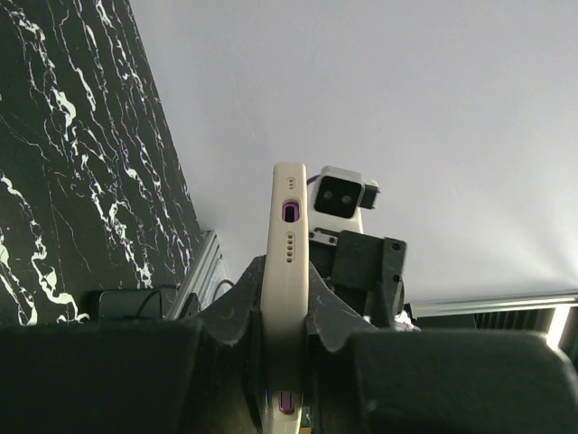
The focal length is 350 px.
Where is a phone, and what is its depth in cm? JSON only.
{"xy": [285, 276], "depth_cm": 9.8}
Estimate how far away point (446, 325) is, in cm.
103.3
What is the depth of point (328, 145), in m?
0.75
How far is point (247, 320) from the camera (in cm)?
8.1
